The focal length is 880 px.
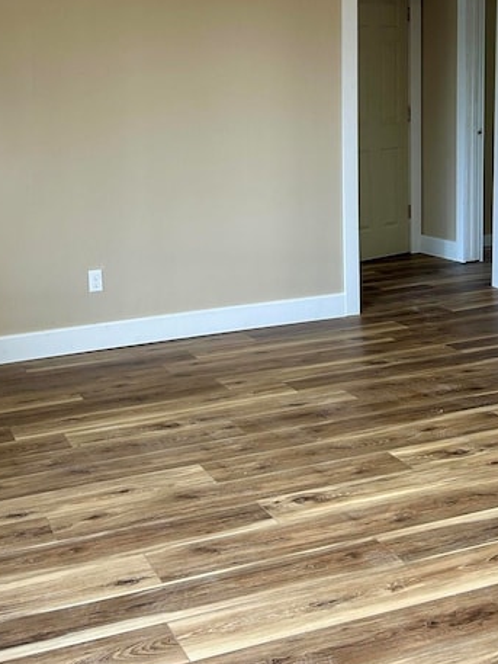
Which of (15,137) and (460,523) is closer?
(460,523)

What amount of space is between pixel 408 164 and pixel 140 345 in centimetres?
322

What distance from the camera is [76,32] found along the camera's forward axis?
4.47 meters

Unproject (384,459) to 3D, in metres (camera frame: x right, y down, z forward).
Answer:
(0.50, 0.47, 3.43)

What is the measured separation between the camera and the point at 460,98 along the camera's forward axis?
21.7 feet

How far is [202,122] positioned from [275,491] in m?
2.43

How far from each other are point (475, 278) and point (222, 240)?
2166 mm

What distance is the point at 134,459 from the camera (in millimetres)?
3474

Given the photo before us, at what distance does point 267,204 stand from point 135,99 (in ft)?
3.30

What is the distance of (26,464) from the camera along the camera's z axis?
11.3ft

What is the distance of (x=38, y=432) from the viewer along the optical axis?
3.76 metres

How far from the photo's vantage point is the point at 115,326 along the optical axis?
4910mm

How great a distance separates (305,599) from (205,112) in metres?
3.06

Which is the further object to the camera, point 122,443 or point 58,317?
point 58,317

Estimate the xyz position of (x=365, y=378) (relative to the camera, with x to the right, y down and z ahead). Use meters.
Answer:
(0.55, 0.22, 4.35)

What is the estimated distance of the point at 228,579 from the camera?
2.65 m

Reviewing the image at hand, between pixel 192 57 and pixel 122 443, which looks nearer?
pixel 122 443

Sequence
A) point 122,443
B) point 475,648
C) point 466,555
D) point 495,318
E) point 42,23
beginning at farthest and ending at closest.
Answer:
point 495,318 > point 42,23 > point 122,443 > point 466,555 > point 475,648

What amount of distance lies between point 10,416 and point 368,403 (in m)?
1.59

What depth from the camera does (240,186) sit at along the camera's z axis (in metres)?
5.05

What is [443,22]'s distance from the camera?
21.9ft

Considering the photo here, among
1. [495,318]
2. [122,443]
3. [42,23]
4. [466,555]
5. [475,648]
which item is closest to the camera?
[475,648]

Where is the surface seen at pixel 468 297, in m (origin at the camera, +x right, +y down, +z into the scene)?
(1.41, -0.23, 5.82)
